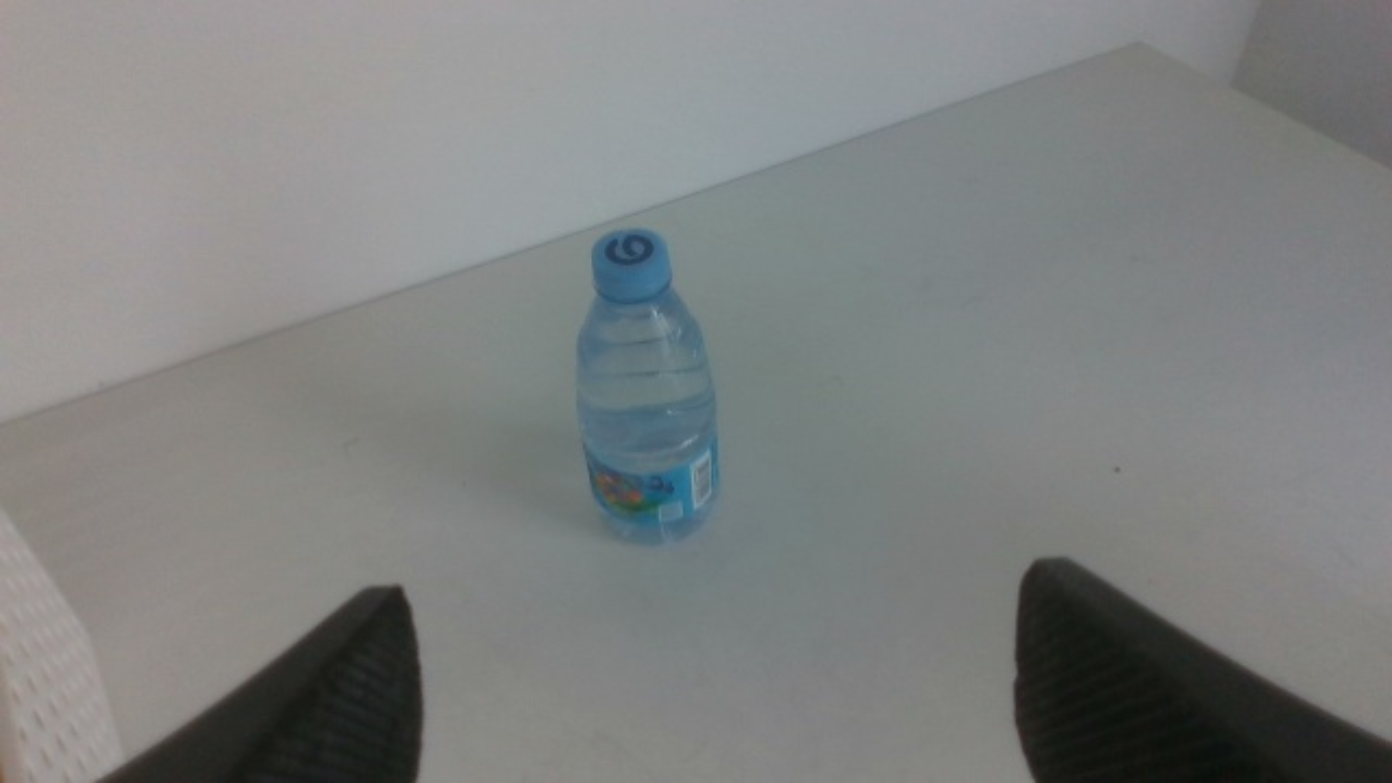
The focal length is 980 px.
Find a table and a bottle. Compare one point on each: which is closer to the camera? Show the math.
Table: at (1045, 305), depth ≈ 60.9 cm
Bottle: at (649, 392), depth ≈ 41.5 cm
Depths: 41.5 < 60.9
Closer: bottle
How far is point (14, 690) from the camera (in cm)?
32.5
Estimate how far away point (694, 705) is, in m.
0.430
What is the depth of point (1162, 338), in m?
0.581
